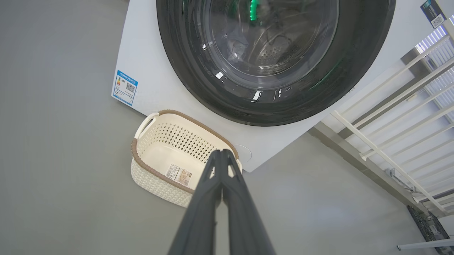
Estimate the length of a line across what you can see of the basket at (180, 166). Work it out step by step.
Physical size ~ 23.4 cm
Edge pixels: (162, 198), (204, 125)
Size in the image = sqrt((204 - 162)**2 + (198 - 125)**2) = 84 px
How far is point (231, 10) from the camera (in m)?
0.379
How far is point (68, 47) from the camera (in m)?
0.602
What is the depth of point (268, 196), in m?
0.685
